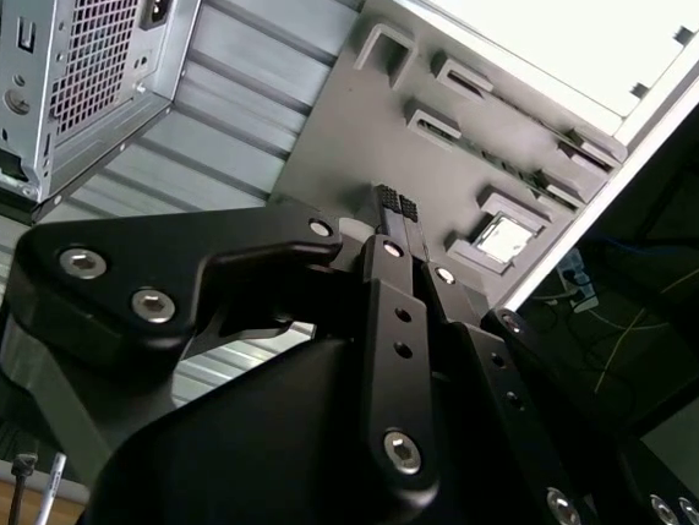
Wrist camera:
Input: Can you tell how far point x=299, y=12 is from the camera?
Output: It's 31 centimetres away.
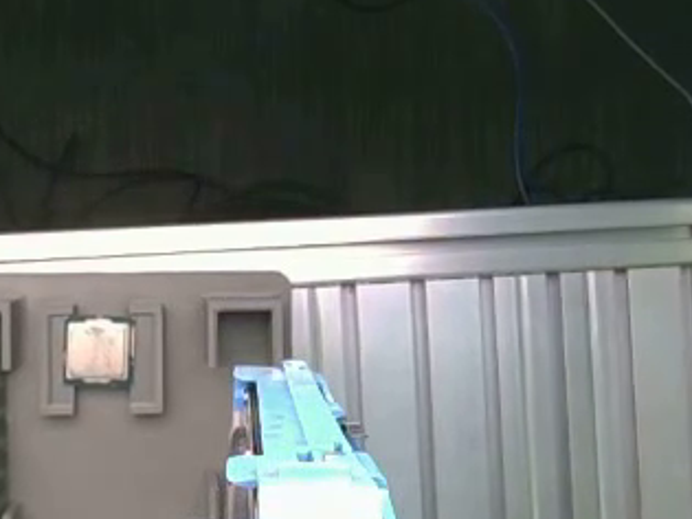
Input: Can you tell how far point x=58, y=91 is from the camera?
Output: It's 126 centimetres away.
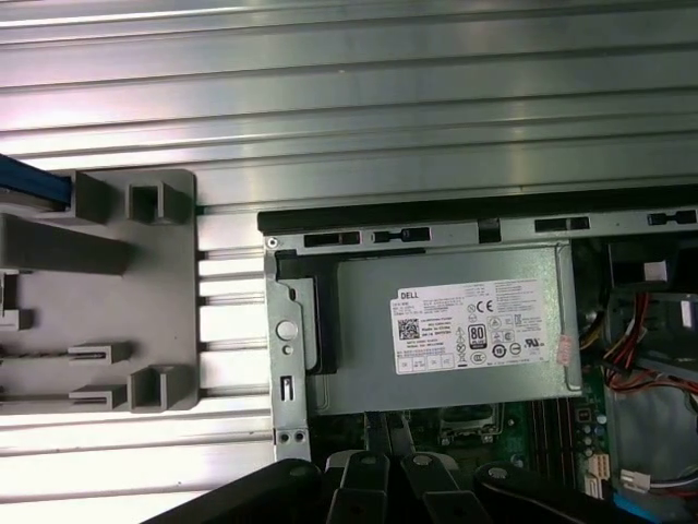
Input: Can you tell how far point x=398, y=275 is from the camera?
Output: It's 22 centimetres away.
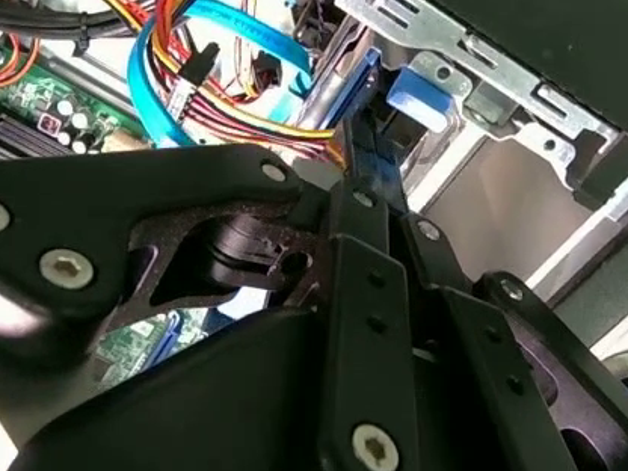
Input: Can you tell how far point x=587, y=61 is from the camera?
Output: It's 13 centimetres away.
